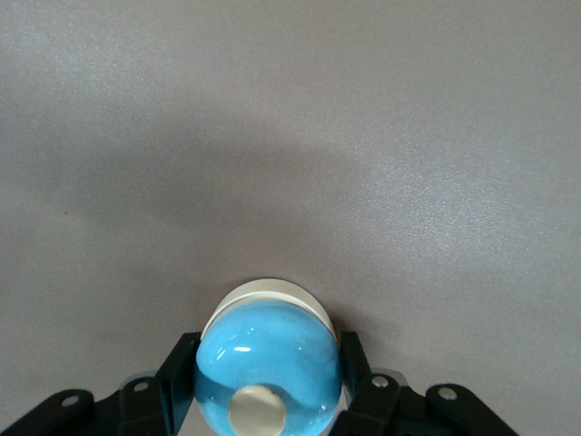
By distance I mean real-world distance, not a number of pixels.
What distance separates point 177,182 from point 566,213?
16.5 cm

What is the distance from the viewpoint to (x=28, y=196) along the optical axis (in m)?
0.151

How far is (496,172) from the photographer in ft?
0.479

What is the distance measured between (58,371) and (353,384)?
0.135 m

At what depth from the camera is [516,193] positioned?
0.147m

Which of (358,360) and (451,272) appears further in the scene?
(451,272)

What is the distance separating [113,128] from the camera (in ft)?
0.483

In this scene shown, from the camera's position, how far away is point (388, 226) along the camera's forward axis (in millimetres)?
149

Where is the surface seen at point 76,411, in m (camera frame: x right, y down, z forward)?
(-0.062, 0.055, 0.099)

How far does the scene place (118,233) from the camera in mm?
152

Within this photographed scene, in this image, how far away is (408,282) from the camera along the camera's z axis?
5.97 inches

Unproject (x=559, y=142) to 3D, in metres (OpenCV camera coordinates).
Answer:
(0.110, -0.032, 0.144)

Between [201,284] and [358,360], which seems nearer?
[358,360]

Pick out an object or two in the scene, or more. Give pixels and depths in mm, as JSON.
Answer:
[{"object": "blue bell", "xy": [268, 354], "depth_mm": 118}]

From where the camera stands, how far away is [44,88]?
0.479ft

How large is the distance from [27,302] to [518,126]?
226mm

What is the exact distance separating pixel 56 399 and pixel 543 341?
187 millimetres
